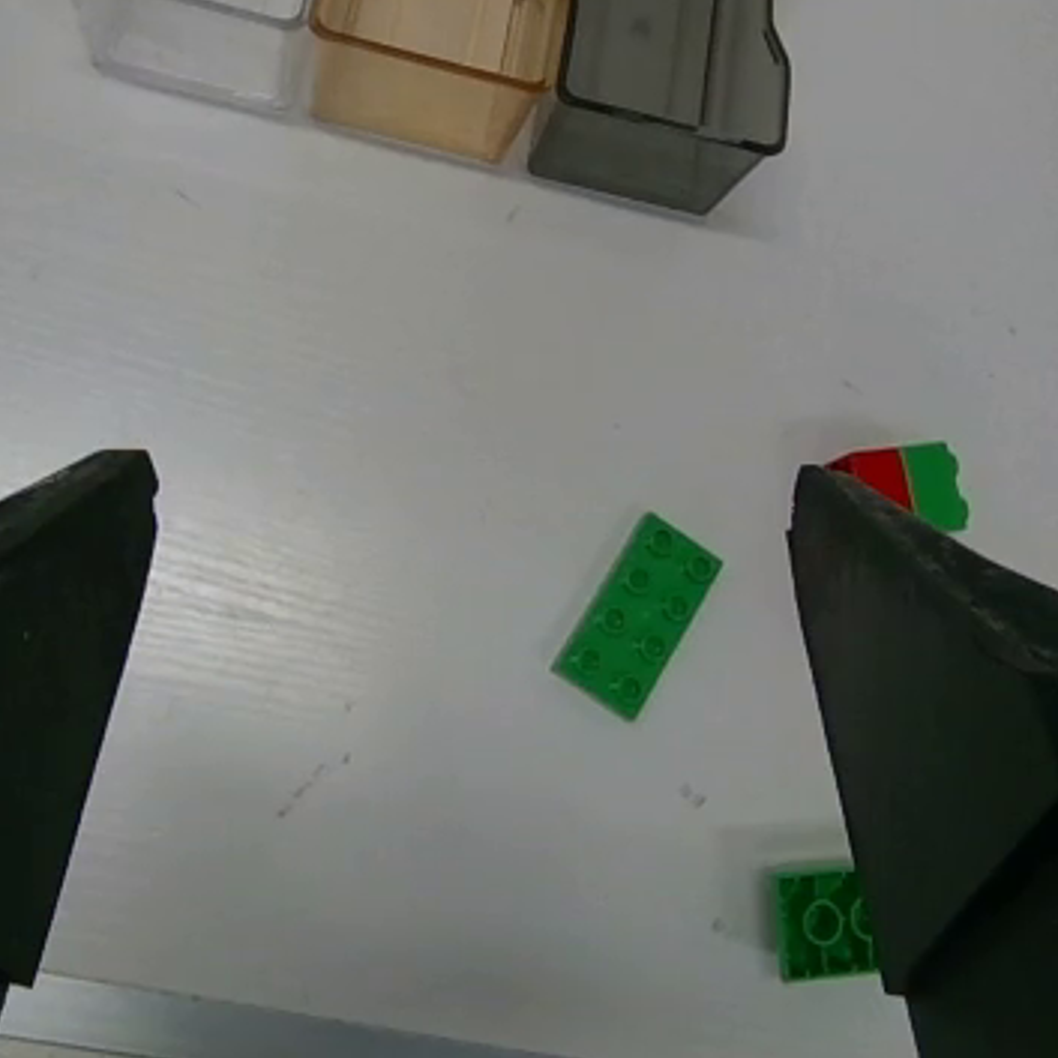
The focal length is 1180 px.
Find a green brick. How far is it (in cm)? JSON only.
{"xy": [636, 621], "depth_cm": 39.8}
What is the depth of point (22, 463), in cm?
37.8
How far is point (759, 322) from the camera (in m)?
0.446
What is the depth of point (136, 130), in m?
0.417
